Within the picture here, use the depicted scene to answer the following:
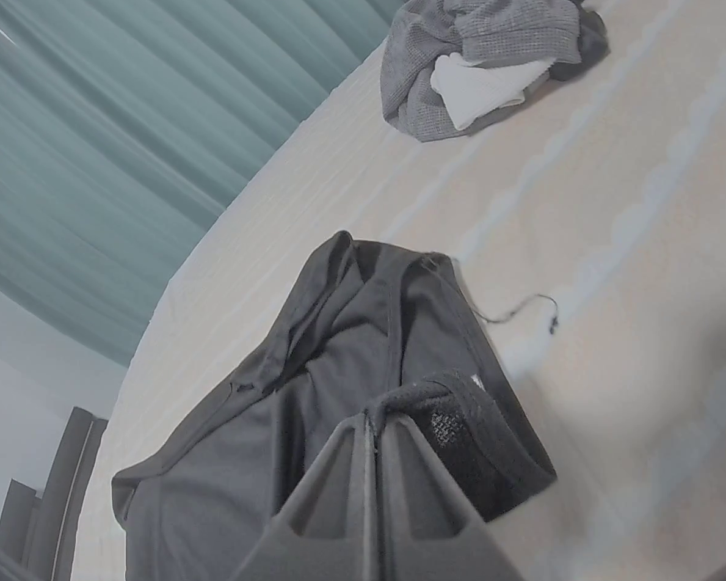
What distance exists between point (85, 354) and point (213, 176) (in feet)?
5.828

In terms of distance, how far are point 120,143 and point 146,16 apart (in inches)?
23.65

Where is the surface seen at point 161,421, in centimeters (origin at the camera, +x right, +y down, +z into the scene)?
(-31.3, 21.2, 43.3)

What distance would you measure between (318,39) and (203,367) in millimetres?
1354

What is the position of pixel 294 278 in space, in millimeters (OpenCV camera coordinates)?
(-76, -13, 346)

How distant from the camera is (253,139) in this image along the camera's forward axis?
1.320m

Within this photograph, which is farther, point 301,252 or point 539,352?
point 301,252

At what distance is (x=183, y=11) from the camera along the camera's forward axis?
2.951ft

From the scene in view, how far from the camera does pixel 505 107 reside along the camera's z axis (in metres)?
0.221

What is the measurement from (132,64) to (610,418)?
1750mm

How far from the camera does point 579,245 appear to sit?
13.4cm

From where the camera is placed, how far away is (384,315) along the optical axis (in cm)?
18.8

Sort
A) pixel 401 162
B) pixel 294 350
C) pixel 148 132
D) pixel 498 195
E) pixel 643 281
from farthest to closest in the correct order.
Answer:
1. pixel 148 132
2. pixel 401 162
3. pixel 294 350
4. pixel 498 195
5. pixel 643 281

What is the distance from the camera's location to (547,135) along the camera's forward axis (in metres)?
0.180

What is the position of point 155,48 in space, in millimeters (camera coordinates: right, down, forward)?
(-910, -1011, 968)

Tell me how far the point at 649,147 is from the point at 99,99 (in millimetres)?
1834

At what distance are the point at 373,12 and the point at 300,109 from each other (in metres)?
0.545

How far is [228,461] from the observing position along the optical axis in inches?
9.25

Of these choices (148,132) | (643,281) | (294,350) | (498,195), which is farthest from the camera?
(148,132)

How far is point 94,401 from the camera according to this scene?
182.5 centimetres

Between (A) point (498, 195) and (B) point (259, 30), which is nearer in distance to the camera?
(A) point (498, 195)

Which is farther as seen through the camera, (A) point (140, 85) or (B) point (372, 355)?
(A) point (140, 85)

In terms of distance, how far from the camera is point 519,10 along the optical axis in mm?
156
